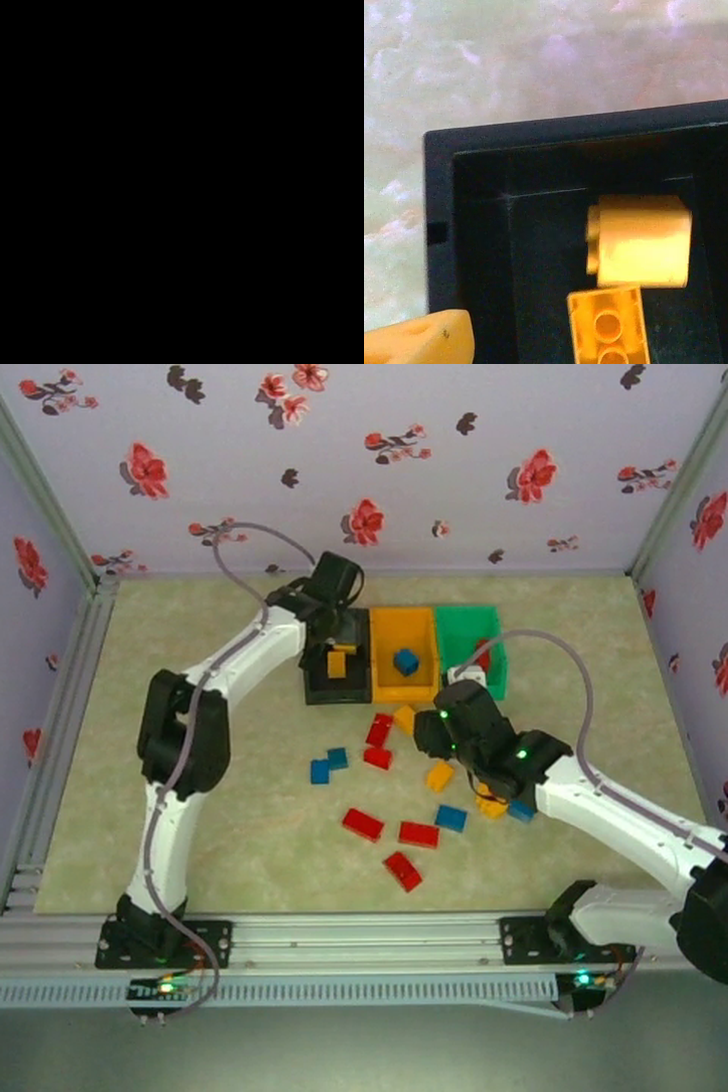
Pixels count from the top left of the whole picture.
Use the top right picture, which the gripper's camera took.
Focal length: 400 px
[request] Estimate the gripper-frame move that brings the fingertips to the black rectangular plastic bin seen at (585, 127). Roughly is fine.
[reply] Move 1 centimetre to the left, 2 centimetres up and 6 centimetres forward.
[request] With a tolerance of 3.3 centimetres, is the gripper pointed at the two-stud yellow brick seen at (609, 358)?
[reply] No
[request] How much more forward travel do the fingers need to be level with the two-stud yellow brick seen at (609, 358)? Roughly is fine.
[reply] 4 centimetres or so.
